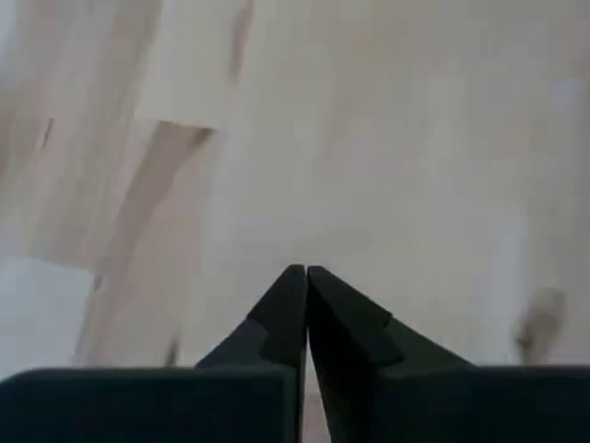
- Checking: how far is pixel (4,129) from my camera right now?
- about 18.4 centimeters
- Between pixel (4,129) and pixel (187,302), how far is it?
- about 12.5 centimeters
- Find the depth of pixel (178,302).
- about 16.7 centimeters
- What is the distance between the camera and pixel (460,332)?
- about 16.3 centimeters
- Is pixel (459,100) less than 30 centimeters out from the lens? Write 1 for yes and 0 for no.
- 1
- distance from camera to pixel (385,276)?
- about 16.8 centimeters
